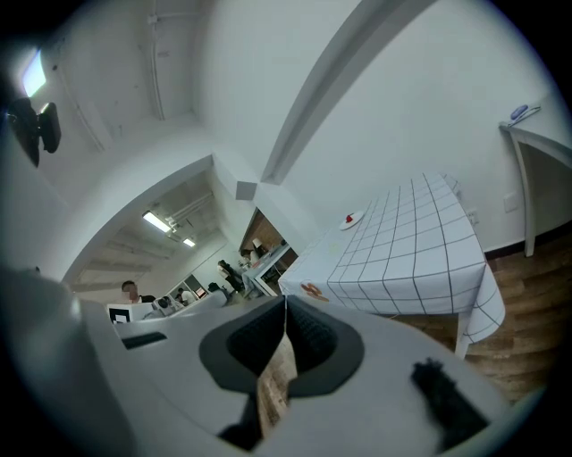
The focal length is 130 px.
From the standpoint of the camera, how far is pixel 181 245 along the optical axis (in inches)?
186.67

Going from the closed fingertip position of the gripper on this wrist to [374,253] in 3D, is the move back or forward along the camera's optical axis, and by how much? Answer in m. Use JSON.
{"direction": "forward", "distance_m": 0.229}

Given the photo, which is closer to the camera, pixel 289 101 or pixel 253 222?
pixel 289 101

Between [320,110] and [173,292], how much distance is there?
22.666 feet

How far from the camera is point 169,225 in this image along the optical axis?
2.642 m

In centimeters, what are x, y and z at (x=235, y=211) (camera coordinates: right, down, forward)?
(-107.2, -31.7, 261.4)

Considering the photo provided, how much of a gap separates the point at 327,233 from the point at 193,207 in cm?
339.0

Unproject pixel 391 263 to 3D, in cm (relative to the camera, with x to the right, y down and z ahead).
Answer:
(23.7, 8.5, 26.1)

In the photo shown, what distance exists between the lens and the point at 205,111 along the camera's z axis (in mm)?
1157

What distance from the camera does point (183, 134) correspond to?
121.7cm

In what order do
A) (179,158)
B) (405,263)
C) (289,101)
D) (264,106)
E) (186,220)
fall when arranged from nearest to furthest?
(405,263), (289,101), (264,106), (179,158), (186,220)

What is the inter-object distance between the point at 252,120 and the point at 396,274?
1239 millimetres

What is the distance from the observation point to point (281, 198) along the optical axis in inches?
52.93

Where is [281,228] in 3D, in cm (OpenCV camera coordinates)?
(-7.5, 1.5, 152.2)

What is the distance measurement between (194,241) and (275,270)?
3.738 metres

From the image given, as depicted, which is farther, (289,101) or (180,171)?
(180,171)

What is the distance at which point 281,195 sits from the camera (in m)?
1.357

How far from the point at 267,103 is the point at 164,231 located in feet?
12.000

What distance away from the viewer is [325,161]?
34.89 inches

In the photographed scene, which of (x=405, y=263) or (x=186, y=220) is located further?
(x=186, y=220)

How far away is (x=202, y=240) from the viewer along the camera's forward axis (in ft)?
16.683

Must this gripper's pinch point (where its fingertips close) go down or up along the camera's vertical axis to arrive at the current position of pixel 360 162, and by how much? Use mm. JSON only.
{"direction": "up", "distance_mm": 447}

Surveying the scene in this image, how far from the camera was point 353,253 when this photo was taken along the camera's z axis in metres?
0.423

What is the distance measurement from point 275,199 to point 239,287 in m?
4.948

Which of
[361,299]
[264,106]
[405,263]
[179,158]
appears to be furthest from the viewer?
[179,158]

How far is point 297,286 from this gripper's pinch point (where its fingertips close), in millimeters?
544

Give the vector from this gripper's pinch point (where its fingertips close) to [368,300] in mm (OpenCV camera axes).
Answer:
(238, 160, 222)
